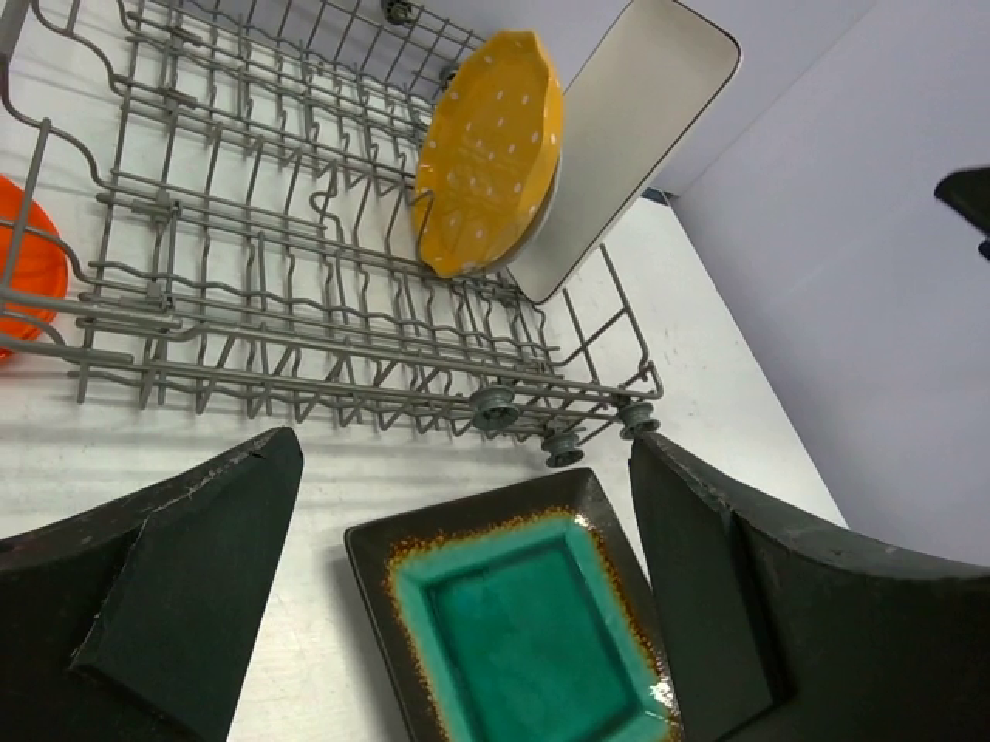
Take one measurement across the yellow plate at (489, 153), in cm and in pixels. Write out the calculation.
Physical size ≈ 18.9 cm
Edges: (452, 276), (527, 32)
Size in the image = √((527 − 452)² + (276 − 32)²) = 255 px
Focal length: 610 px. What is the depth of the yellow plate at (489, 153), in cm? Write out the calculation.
Distance = focal length × physical size ÷ size in the image = 610 × 18.9 ÷ 255 = 45.2 cm
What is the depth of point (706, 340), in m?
0.735
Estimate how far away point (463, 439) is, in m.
0.451
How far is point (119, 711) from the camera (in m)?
0.080
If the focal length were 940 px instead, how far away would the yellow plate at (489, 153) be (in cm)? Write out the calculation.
Distance = focal length × physical size ÷ size in the image = 940 × 18.9 ÷ 255 = 69.7 cm
